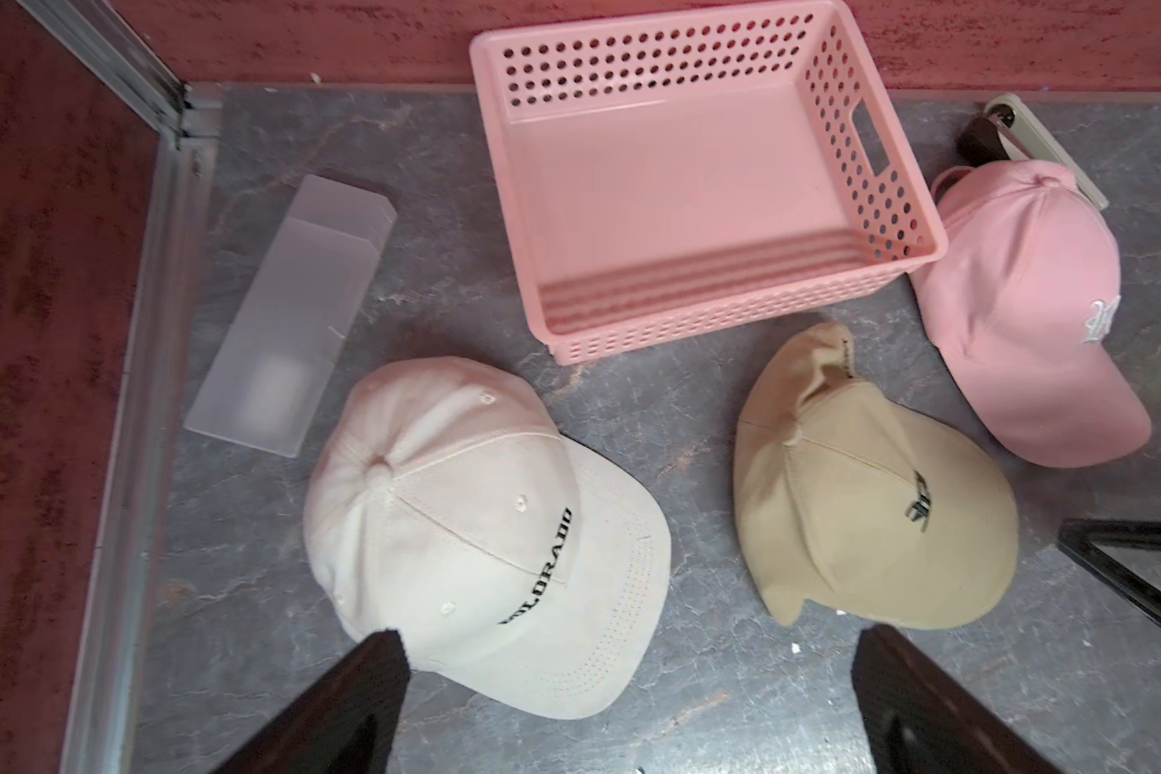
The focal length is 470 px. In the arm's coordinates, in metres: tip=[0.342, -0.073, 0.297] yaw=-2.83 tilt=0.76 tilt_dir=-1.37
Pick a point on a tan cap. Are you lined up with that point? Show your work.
Tan cap: pixel (875, 507)
Where the gripper would land if it went straight down: (591, 565)
Offset right in the image ≈ 0.186 m
Offset up in the image ≈ 0.037 m
Image right, in the arm's axes = (cos(yaw), sin(yaw)) = (cos(-2.83), sin(-2.83)) = (-0.952, -0.307)
Image up, in the arm's axes = (-sin(yaw), cos(yaw)) = (0.307, -0.952)
Move = offset right · image right + offset up · image up = 0.186 · (-0.952, -0.307) + 0.037 · (0.307, -0.952) = (-0.166, -0.092) m
Goal = tip + move = (0.342, -0.073) + (-0.166, -0.092) = (0.176, -0.165) m
Distance to move = √((-0.166)² + (-0.092)²) = 0.190 m
Lined up (within 0.02 m)? 0.190 ≥ 0.02, so no
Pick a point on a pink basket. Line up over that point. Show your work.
Pink basket: pixel (703, 202)
Where the gripper would land if it went straight down: (591, 565)
Offset right in the image ≈ 0.100 m
Offset up in the image ≈ 0.307 m
Image right, in the arm's axes = (cos(yaw), sin(yaw)) = (cos(-2.83), sin(-2.83)) = (-0.952, -0.307)
Image up, in the arm's axes = (-sin(yaw), cos(yaw)) = (0.307, -0.952)
Move = offset right · image right + offset up · image up = 0.100 · (-0.952, -0.307) + 0.307 · (0.307, -0.952) = (-0.001, -0.323) m
Goal = tip + move = (0.342, -0.073) + (-0.001, -0.323) = (0.341, -0.396) m
Distance to move = √((-0.001)² + (-0.323)²) = 0.323 m
Lined up to begin with (within 0.02 m)? 0.323 ≥ 0.02, so no
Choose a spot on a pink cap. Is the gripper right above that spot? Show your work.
Pink cap: pixel (1020, 295)
Where the gripper would land if it went straight down: (591, 565)
Offset right in the image ≈ 0.340 m
Offset up in the image ≈ 0.194 m
Image right, in the arm's axes = (cos(yaw), sin(yaw)) = (cos(-2.83), sin(-2.83)) = (-0.952, -0.307)
Image up, in the arm's axes = (-sin(yaw), cos(yaw)) = (0.307, -0.952)
Move = offset right · image right + offset up · image up = 0.340 · (-0.952, -0.307) + 0.194 · (0.307, -0.952) = (-0.264, -0.289) m
Goal = tip + move = (0.342, -0.073) + (-0.264, -0.289) = (0.078, -0.362) m
Distance to move = √((-0.264)² + (-0.289)²) = 0.391 m
Lined up (within 0.02 m)? 0.391 ≥ 0.02, so no
